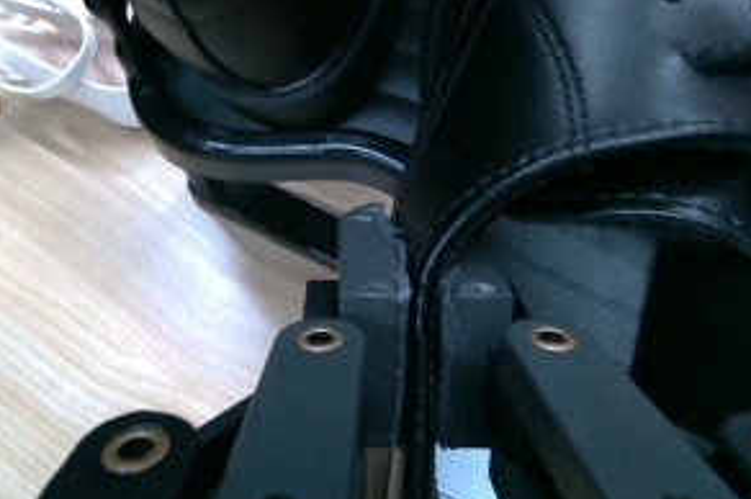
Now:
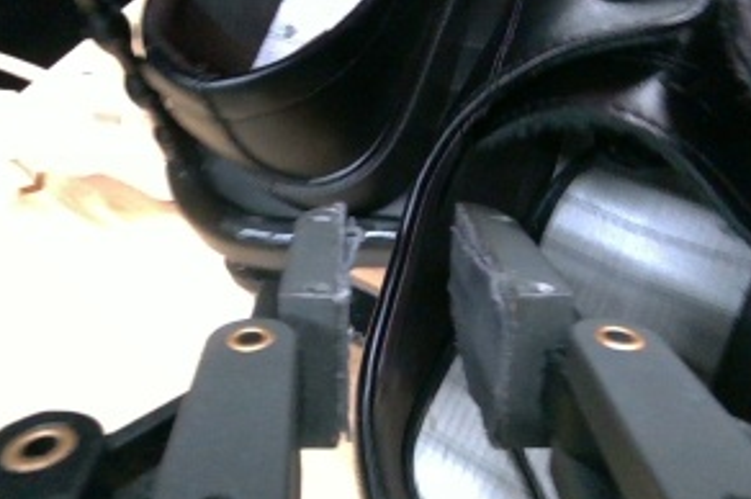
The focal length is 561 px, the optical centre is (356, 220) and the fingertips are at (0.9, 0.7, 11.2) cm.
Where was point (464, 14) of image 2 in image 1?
out of view
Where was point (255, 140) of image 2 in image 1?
[218, 44]
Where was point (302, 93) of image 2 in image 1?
out of view
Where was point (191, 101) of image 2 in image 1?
[154, 1]
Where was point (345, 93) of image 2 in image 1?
[305, 0]
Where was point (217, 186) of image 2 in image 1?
[180, 102]
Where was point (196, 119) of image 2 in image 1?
[159, 23]
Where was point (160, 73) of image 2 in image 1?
out of view
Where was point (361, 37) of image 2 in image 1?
out of view
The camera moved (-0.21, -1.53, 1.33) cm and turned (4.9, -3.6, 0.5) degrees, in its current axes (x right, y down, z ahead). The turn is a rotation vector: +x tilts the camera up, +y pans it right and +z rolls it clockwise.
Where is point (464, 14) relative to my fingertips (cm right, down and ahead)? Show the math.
Match in image 1: out of view, so can't triangulate
Estimated depth ≈ 19.3 cm
Right of the camera = (x − centre x) × depth ÷ focal length = (464 − 356) × 19.3 ÷ 561 = 3.7 cm
Down from the camera = (y − centre y) × depth ÷ focal length = (14 − 220) × 19.3 ÷ 561 = -7.1 cm
Offset = (right, down, depth) − fingertips = (3.7, -7.1, 19.3) − (0.9, 0.7, 11.2) = (2.8, -7.8, 8.1) cm
Between the fingers? no
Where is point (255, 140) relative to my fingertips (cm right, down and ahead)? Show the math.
Match in image 1: (218, 44)
Lens distortion: small
With the camera's turn undone = (218, 44) rotated by (-4.9, 3.6, -0.5) degrees = (256, 98)
Disparity in y = 98 − 140 = -42 px
Pixels from centre = 98 − 220 = -122 px
Depth = (focal length × move down − pixels from centre × move ahead) ÷ disparity = (561 × (-1.53) − (-122) × 1.33) ÷ (-42) = (-858.33 − (-162.26)) ÷ (-42) = -696.07 ÷ (-42) = 16.6 cm
Right of the camera = (x − centre x) × depth ÷ focal length = (255 − 356) × 16.6 ÷ 561 = -3.0 cm
Down from the camera = (y − centre y) × depth ÷ focal length = (140 − 220) × 16.6 ÷ 561 = -2.4 cm
Offset = (right, down, depth) − fingertips = (-3.0, -2.4, 16.6) − (0.9, 0.7, 11.2) = (-3.9, -3.1, 5.4) cm
Between the fingers? no
